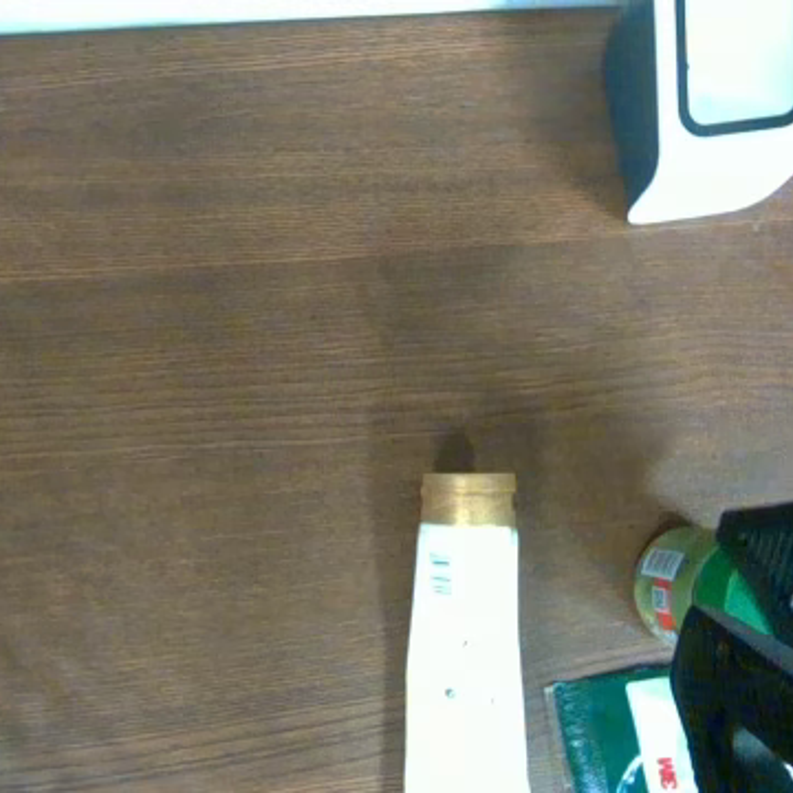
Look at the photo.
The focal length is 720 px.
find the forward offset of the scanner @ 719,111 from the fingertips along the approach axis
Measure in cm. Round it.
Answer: 32 cm
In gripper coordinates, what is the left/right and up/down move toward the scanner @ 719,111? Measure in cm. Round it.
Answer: 20 cm to the right, 4 cm up
